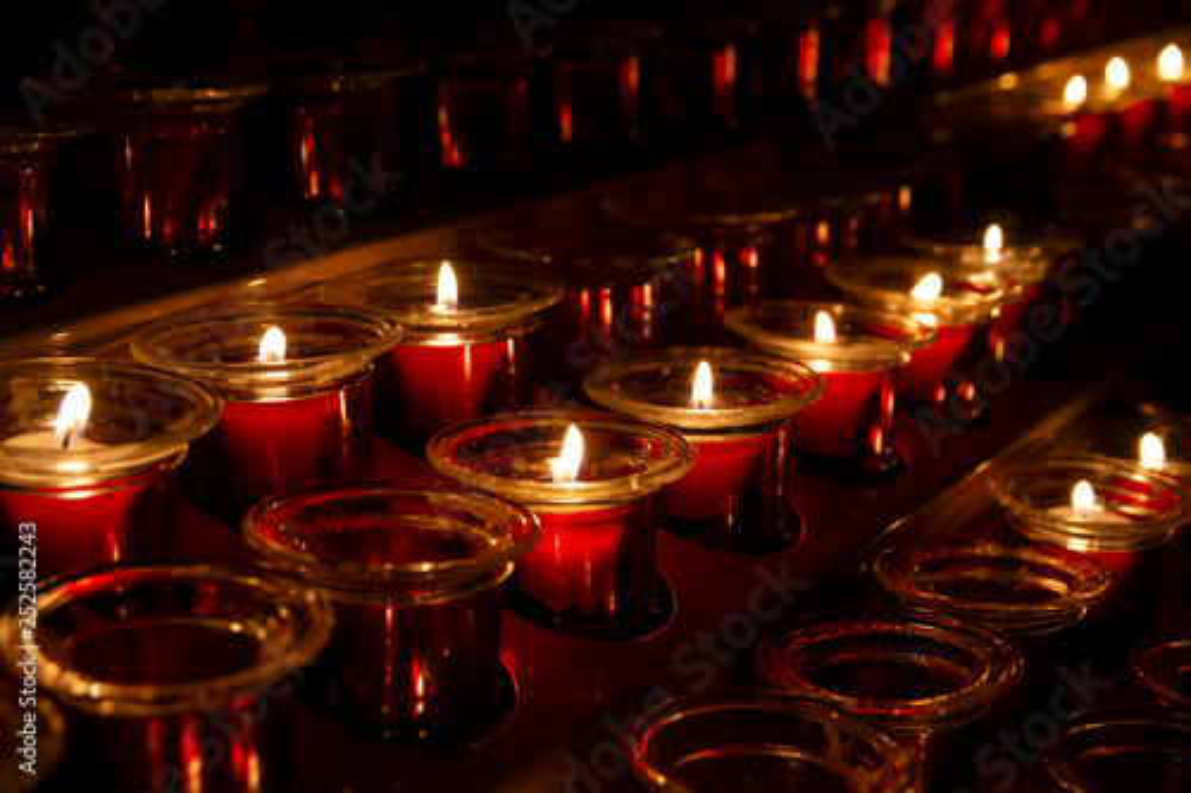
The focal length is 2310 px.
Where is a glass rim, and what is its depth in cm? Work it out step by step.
Pixel: (394, 572)
Endpoints: (244, 534), (534, 544)
Size in pixels = √((534 − 244)² + (544 − 534)²) = 290 px
Physical size ≈ 7.0 cm
Depth = focal length × physical size ÷ size in pixels = 2310 × 7.0 ÷ 290 = 55.8 cm
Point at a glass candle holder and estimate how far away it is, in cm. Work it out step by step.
Pixel: (403, 598)
Endpoints: (334, 484), (484, 729)
Size in pixels = √((484 − 334)² + (729 − 484)²) = 287 px
Physical size ≈ 7.2 cm
Depth = focal length × physical size ÷ size in pixels = 2310 × 7.2 ÷ 287 = 58.0 cm
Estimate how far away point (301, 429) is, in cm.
62.4
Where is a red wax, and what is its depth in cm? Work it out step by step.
Pixel: (580, 560)
Endpoints: (529, 596), (637, 508)
Size in pixels = √((637 − 529)² + (596 − 508)²) = 139 px
Physical size ≈ 3.8 cm
Depth = focal length × physical size ÷ size in pixels = 2310 × 3.8 ÷ 139 = 63.2 cm
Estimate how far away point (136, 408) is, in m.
0.600
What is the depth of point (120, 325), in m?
0.643
